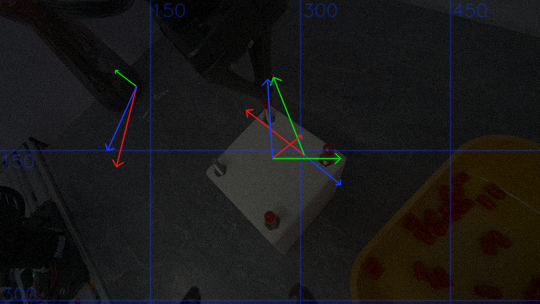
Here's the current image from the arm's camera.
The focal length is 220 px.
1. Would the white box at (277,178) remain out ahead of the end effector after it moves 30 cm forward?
no
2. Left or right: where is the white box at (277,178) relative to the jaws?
right
